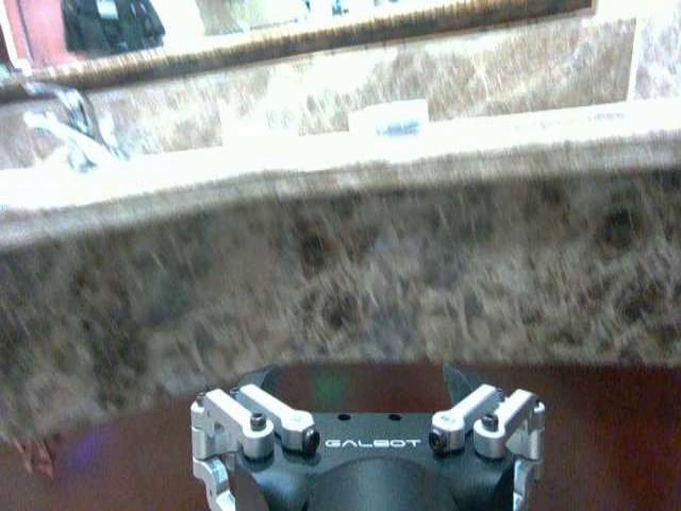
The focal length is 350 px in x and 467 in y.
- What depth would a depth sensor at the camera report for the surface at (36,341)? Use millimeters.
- 393 millimeters
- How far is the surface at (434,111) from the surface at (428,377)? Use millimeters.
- 375 millimeters
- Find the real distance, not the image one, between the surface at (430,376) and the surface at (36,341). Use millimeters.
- 494 millimeters
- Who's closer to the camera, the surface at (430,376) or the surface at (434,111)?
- The surface at (430,376)
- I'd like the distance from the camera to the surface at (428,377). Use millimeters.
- 509 millimeters
